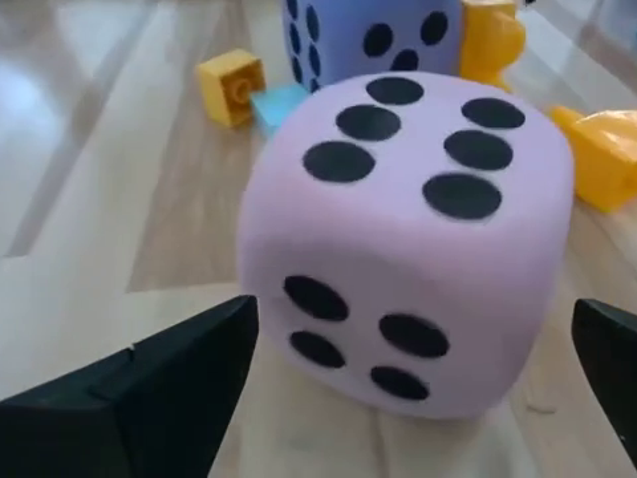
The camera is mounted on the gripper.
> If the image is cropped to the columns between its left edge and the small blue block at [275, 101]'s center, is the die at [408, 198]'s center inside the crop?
No
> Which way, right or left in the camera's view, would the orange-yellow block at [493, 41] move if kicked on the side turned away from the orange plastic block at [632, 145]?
Right
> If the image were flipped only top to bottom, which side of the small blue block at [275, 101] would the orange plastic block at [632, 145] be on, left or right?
Right
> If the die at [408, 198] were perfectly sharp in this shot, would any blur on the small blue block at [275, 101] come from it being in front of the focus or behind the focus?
Behind the focus
